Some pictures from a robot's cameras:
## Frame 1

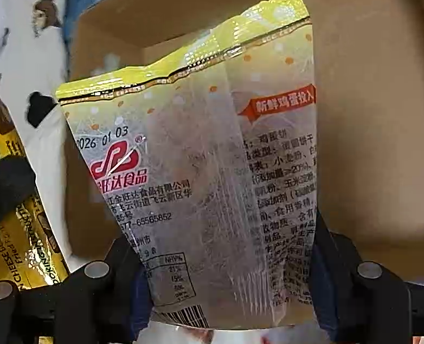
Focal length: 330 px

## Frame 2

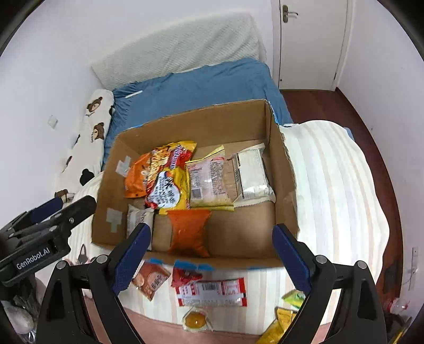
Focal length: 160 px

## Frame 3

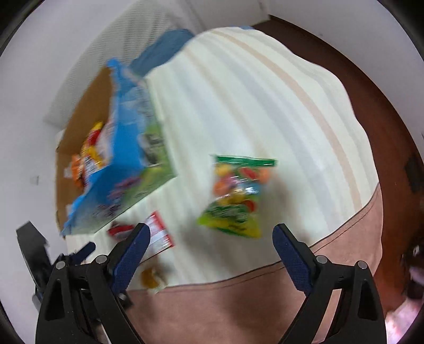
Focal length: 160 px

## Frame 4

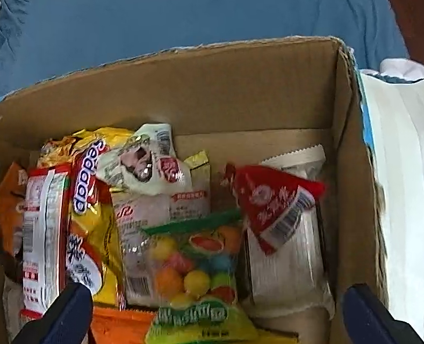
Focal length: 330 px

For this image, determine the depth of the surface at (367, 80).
10.1 inches.

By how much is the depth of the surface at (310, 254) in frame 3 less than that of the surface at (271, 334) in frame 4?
5.2 inches.

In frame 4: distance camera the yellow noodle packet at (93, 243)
9.3 inches.

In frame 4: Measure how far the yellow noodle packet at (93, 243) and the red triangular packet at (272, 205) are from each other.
5.6 inches.

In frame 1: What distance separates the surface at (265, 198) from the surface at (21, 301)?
2.8 inches.

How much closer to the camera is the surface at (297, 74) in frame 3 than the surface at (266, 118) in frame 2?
3.8 inches.

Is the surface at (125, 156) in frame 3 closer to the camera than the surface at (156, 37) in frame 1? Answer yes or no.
Yes.

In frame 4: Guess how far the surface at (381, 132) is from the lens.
8.8 inches.

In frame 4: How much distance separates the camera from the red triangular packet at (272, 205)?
6.9 inches.

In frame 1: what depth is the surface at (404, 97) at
9.5 inches.

